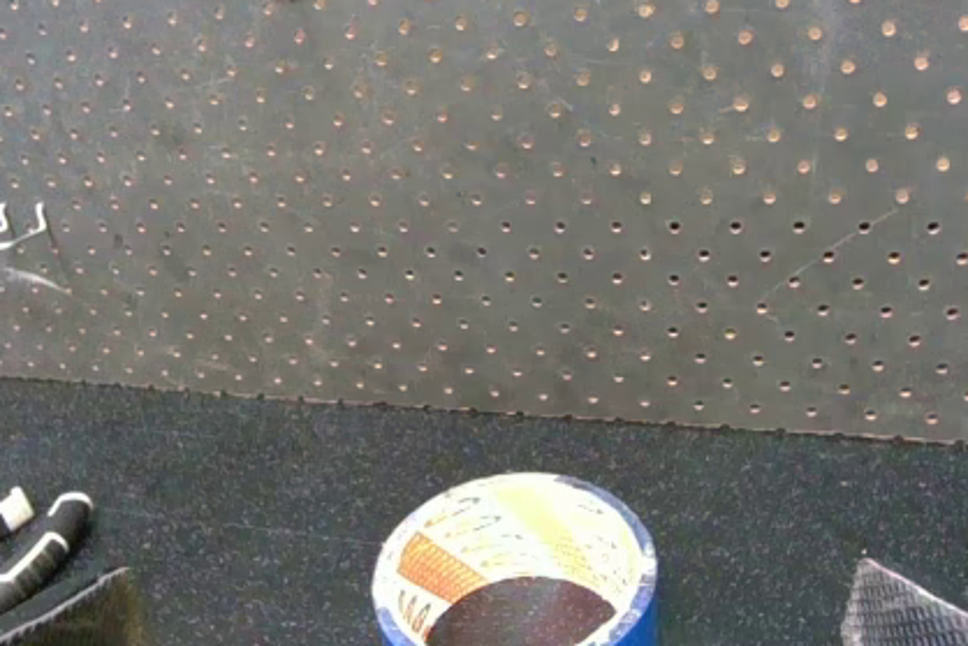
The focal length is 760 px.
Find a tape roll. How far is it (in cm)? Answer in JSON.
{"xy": [515, 570], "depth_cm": 30.1}
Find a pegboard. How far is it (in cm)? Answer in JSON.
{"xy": [793, 184], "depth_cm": 32.4}
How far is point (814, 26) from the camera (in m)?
0.295
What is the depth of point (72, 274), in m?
0.467
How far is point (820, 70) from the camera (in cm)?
30.1
